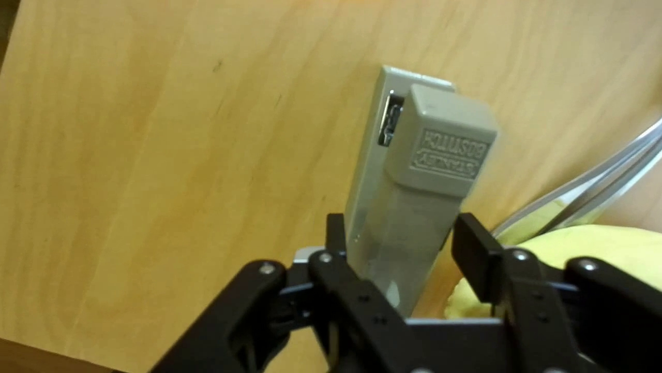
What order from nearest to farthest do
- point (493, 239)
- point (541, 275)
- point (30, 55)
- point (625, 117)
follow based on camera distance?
point (541, 275) < point (493, 239) < point (30, 55) < point (625, 117)

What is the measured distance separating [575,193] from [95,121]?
0.246m

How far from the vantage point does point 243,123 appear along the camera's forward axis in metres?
0.181

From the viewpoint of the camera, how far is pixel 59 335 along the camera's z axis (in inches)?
7.93

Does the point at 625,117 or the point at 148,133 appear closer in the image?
the point at 148,133

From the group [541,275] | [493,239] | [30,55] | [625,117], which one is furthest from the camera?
[625,117]

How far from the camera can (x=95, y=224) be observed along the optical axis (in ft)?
0.613

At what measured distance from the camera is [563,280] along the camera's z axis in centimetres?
12.0

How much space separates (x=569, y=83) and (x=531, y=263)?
123mm

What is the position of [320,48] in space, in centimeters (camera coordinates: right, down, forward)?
(-0.6, -6.5, 17.6)

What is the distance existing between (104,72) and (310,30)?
0.093 m

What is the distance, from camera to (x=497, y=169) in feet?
0.671

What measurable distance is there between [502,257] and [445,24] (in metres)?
0.114

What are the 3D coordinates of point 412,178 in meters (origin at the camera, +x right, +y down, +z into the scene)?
(0.030, -0.004, 0.145)

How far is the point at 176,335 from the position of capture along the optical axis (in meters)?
0.210

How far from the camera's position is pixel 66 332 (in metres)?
0.201

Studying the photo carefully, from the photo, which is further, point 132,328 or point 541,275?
point 132,328

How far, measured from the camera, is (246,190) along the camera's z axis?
191 millimetres

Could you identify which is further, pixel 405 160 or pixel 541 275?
pixel 405 160

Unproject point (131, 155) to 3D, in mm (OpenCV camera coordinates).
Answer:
(-95, -16, 180)

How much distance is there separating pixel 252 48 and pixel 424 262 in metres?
0.122

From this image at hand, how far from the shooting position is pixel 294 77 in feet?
0.585

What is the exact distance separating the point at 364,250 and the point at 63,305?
0.159 metres
